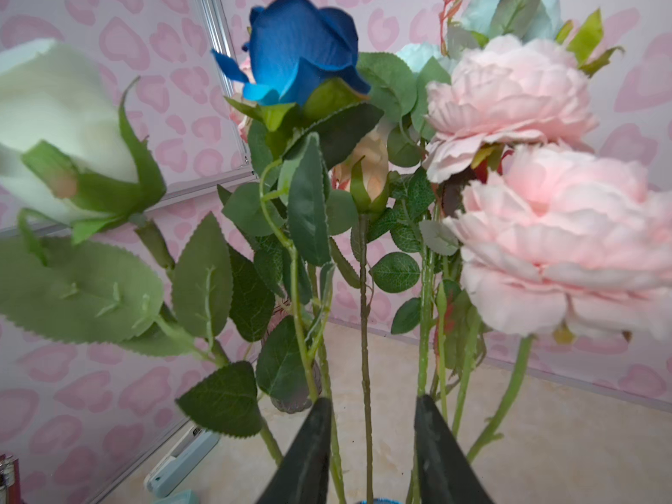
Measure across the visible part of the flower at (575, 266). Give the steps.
Actual span ≈ 5.1 cm
Opposite edges: (574, 333), (577, 152)
Span in the image = √((577 - 574)² + (333 - 152)²) = 181 px
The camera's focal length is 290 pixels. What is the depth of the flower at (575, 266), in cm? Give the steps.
Distance from the camera = focal length · actual span / span in the image = 290 · 5.1 / 181 = 8.2 cm
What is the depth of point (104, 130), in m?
0.10
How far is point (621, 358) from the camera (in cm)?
47.6
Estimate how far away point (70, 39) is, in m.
0.46
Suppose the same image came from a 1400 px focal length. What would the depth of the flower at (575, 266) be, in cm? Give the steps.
Distance from the camera = focal length · actual span / span in the image = 1400 · 5.1 / 181 = 39.4 cm
